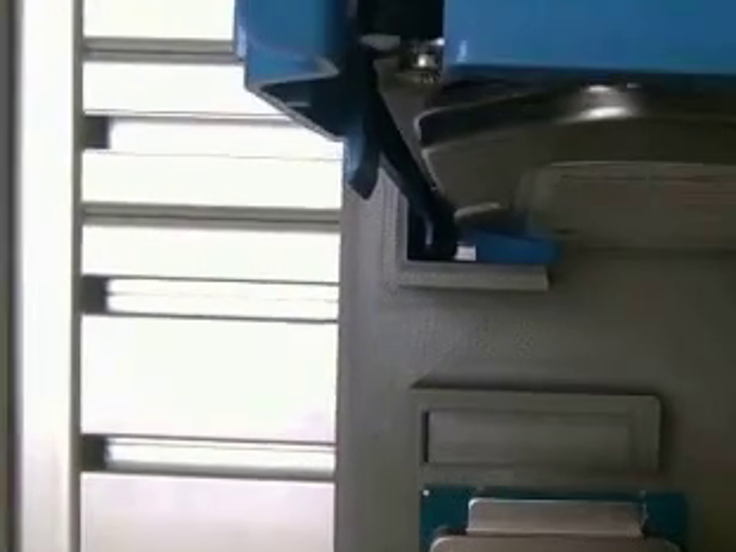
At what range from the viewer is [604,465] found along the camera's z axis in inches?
8.03

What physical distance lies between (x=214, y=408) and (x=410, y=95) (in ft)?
0.541

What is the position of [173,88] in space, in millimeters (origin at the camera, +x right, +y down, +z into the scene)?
(-47, -45, 237)

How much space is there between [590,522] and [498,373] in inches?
2.97

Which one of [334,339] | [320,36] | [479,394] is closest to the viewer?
[320,36]

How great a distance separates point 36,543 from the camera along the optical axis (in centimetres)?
24.3

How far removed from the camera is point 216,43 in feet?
0.773

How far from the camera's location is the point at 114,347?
0.240m

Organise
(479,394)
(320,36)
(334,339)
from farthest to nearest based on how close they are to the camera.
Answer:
1. (334,339)
2. (479,394)
3. (320,36)

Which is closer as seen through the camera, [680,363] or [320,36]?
[320,36]

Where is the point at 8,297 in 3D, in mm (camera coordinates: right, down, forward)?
(-90, 6, 246)

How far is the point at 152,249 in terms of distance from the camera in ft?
0.783

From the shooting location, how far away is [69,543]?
24.1 centimetres

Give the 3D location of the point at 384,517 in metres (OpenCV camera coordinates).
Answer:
(0.004, 0.058, 0.221)

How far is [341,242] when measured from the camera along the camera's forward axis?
8.87 inches

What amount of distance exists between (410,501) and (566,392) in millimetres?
45

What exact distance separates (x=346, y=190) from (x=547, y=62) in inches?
6.35

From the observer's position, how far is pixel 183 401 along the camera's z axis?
237 millimetres

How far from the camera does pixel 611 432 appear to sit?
0.204 meters

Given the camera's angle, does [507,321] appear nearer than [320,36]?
No

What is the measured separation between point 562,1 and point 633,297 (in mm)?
158

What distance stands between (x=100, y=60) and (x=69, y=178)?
0.098 ft

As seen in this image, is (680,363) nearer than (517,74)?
No
